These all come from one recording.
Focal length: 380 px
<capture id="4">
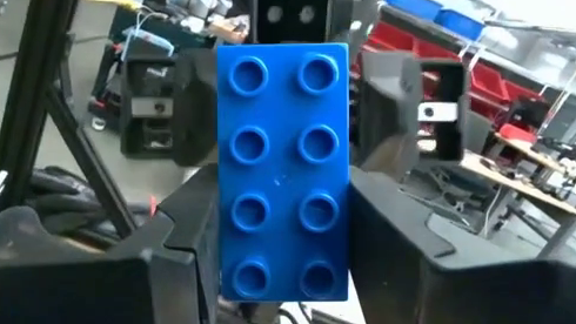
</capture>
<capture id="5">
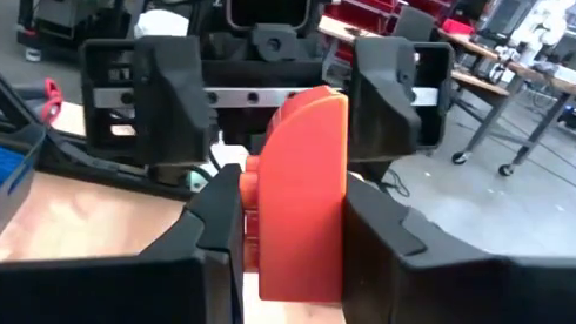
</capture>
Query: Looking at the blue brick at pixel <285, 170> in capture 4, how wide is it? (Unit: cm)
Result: about 2.9 centimetres
